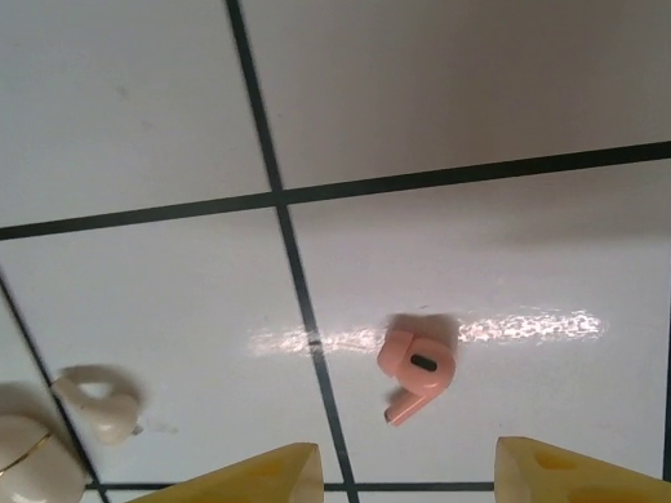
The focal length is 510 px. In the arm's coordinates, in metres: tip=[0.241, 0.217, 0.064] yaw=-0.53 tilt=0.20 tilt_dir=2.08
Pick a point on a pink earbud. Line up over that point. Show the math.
Pink earbud: pixel (420, 364)
Where the gripper would land: (435, 348)
Offset right in the picture ≈ -0.005 m
Offset up in the picture ≈ -0.004 m
Picture right, in the arm's axes = (cos(yaw), sin(yaw)) = (cos(-0.53), sin(-0.53)) = (0.863, -0.506)
Picture up, in the arm's axes = (-sin(yaw), cos(yaw)) = (0.506, 0.863)
Move = offset right × picture right + offset up × picture up = -0.005 × (0.863, -0.506) + (-0.004) × (0.506, 0.863) = (-0.006, -0.001) m
Goal = tip + move = (0.241, 0.217) + (-0.006, -0.001) = (0.235, 0.216) m
Length of the move = √((-0.006)² + (-0.001)²) = 0.006 m
Lined up already (within 0.02 m)? 0.006 < 0.02, so yes
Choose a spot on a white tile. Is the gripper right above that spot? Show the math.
White tile: pixel (414, 67)
Where the gripper would land: (435, 348)
Offset right in the picture ≈ -0.006 m
Offset up in the picture ≈ 0.070 m
Picture right, in the arm's axes = (cos(yaw), sin(yaw)) = (cos(-0.53), sin(-0.53)) = (0.863, -0.506)
Picture up, in the arm's axes = (-sin(yaw), cos(yaw)) = (0.506, 0.863)
Move = offset right × picture right + offset up × picture up = -0.006 × (0.863, -0.506) + 0.070 × (0.506, 0.863) = (0.030, 0.063) m
Goal = tip + move = (0.241, 0.217) + (0.030, 0.063) = (0.271, 0.280) m
Length of the move = √(0.030² + 0.063²) = 0.070 m
Lined up (within 0.02 m)? 0.070 ≥ 0.02, so no
